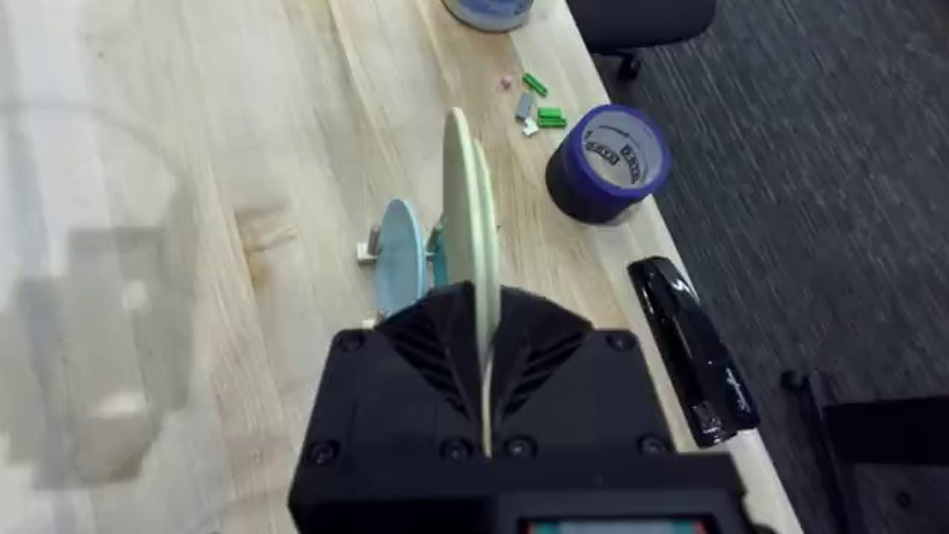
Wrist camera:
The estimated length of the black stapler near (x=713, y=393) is 17.0 cm.
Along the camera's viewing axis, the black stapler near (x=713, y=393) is 47.2 cm out.
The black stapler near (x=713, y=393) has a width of 5.8 cm.
